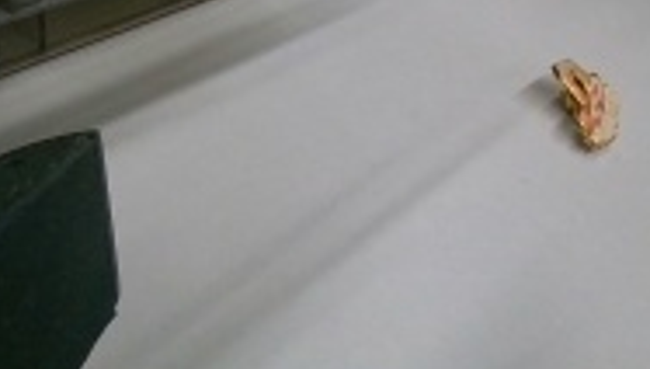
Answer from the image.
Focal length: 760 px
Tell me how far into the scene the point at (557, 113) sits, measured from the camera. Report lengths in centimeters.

26 centimetres.

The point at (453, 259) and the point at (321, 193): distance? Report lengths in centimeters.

4 centimetres.

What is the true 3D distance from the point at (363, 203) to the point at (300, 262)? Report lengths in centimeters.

3 centimetres.

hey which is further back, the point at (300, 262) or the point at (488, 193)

The point at (488, 193).

